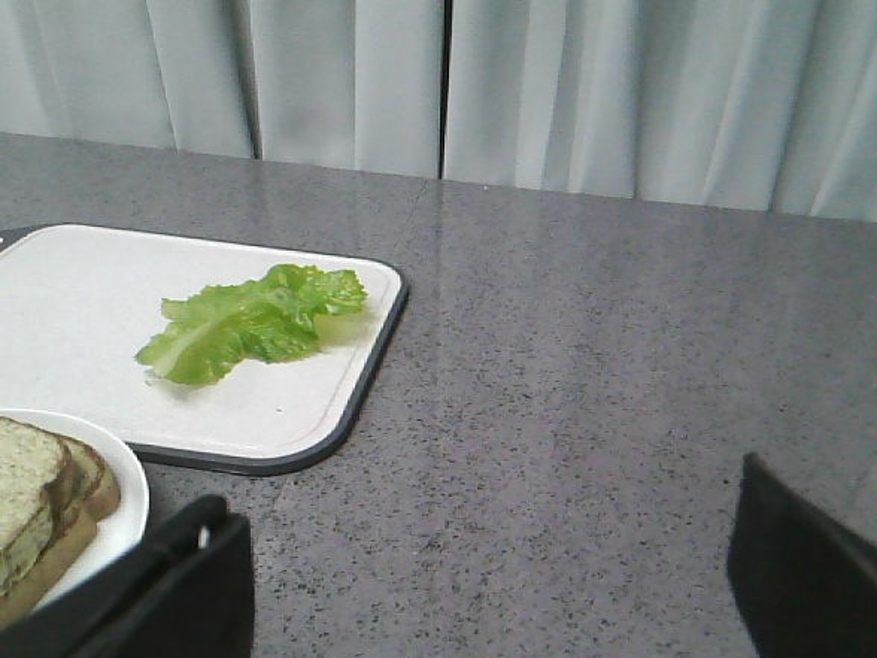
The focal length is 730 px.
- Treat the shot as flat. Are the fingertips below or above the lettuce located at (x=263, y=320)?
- below
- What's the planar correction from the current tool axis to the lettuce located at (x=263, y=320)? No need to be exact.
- 0.14 metres to the left; 0.09 metres down
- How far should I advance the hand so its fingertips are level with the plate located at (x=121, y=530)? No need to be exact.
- roughly 0.19 metres
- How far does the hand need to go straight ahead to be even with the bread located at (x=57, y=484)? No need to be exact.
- roughly 0.18 metres
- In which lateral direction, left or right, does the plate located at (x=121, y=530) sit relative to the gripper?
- left
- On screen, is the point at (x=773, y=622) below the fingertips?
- yes
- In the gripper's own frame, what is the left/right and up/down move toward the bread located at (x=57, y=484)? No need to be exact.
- 0.19 metres to the left; 0.10 metres down
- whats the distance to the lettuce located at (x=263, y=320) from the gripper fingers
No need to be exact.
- roughly 0.39 metres
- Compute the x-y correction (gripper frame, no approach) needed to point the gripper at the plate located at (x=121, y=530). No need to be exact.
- 0.16 metres to the left; 0.13 metres down
